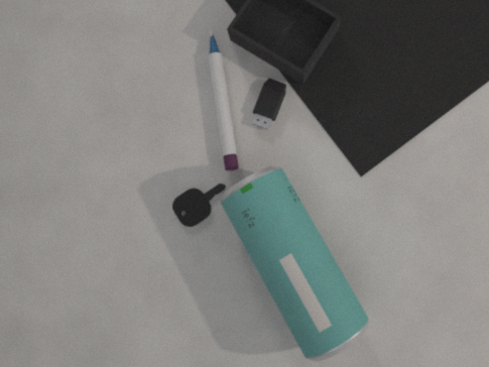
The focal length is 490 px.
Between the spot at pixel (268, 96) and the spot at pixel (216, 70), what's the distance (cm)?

4.8

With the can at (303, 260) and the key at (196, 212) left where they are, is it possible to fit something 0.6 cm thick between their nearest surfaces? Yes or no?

yes

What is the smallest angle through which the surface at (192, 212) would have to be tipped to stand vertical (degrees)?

90

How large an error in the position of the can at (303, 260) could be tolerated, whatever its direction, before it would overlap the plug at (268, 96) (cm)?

3.6

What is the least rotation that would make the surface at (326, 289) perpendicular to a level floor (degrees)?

68

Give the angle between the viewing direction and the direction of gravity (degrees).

8

